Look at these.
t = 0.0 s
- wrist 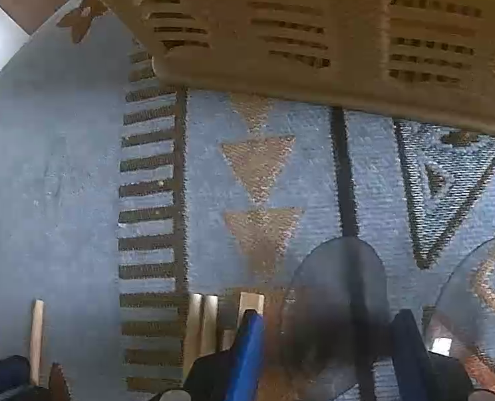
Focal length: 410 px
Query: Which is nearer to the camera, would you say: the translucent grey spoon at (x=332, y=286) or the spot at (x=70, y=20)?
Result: the translucent grey spoon at (x=332, y=286)
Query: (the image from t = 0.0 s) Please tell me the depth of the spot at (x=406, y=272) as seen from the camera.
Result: 12.2 centimetres
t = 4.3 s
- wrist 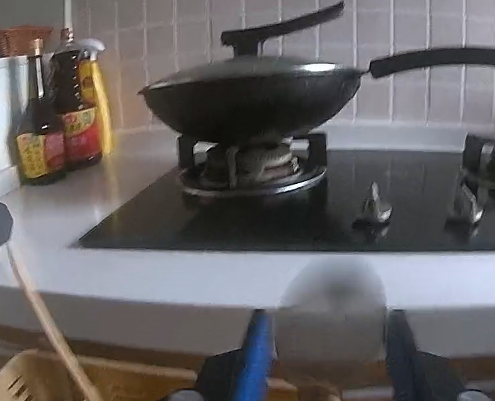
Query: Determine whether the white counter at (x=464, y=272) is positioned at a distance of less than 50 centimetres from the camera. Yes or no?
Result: yes
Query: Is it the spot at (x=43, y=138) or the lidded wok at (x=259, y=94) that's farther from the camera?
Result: the spot at (x=43, y=138)
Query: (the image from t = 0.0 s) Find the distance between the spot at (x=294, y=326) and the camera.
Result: 12.7 centimetres
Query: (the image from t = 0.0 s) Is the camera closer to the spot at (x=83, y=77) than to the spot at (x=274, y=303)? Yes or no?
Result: no
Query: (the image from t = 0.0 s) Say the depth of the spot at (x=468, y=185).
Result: 12.3 centimetres
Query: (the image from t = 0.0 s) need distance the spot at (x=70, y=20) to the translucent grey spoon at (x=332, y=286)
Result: 20.6 centimetres
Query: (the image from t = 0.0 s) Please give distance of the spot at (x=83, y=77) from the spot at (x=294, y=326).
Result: 15.5 centimetres
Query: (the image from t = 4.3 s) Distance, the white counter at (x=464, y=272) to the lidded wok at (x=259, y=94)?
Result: 28.0 centimetres
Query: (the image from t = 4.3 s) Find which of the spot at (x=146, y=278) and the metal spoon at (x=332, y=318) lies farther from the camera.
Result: the spot at (x=146, y=278)
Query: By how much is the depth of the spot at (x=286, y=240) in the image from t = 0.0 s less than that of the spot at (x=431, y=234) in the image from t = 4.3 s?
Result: 23.5 centimetres
